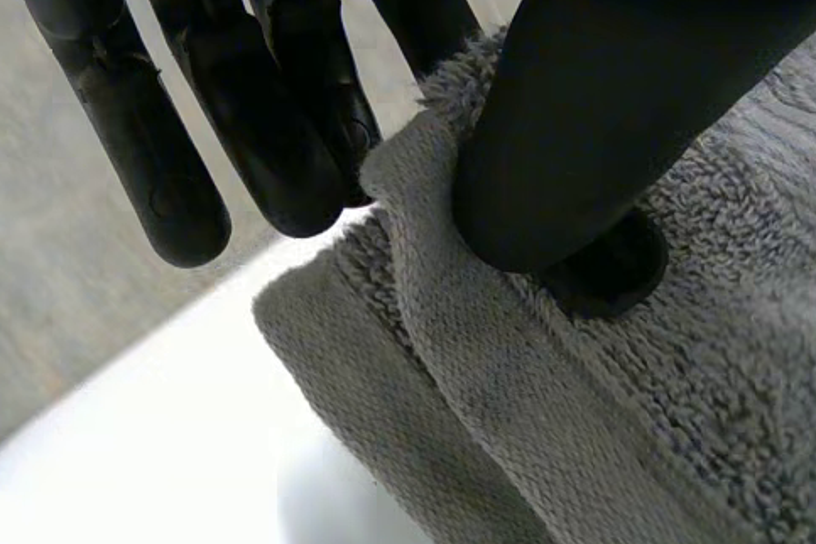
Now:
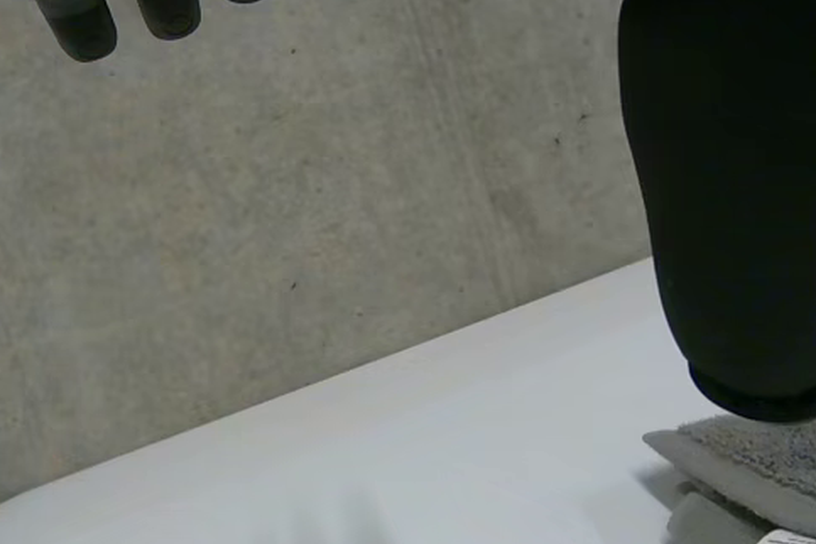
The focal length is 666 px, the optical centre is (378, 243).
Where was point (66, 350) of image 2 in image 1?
[15, 250]
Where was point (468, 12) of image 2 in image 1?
out of view
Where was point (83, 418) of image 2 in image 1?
[66, 323]
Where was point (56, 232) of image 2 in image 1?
out of view
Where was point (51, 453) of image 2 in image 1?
[43, 373]
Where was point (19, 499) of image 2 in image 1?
[25, 433]
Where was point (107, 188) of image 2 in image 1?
out of view
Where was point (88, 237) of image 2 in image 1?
out of view
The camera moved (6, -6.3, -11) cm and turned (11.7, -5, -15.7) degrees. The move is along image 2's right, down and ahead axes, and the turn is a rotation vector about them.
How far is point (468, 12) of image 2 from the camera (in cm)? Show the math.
Same point in image 1: out of view, so can't triangulate
Estimated depth: about 67.3 cm
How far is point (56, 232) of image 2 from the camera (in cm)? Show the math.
Same point in image 1: out of view, so can't triangulate
Estimated depth: about 61.6 cm
